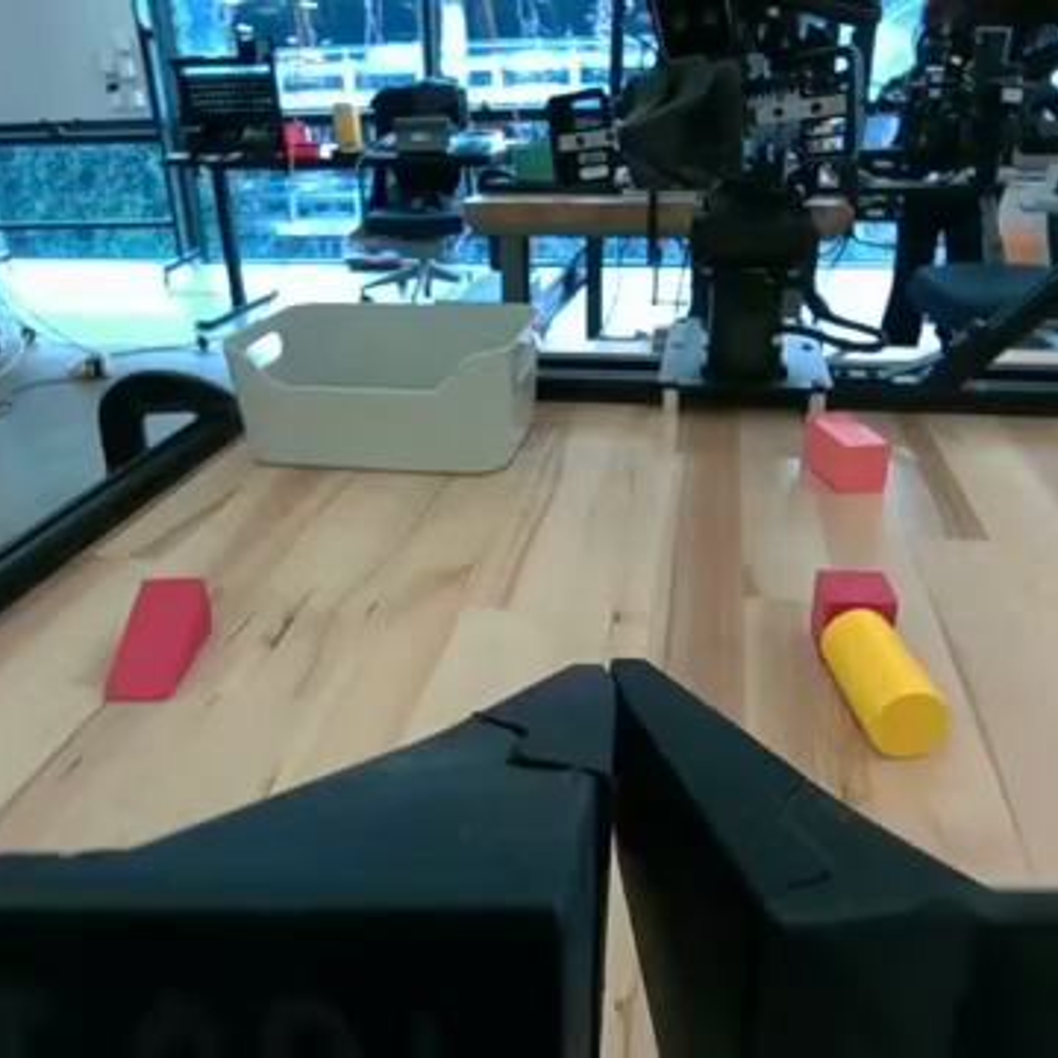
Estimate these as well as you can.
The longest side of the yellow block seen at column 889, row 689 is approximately 6.6 cm.
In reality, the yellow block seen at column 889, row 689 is 2.9 cm wide.
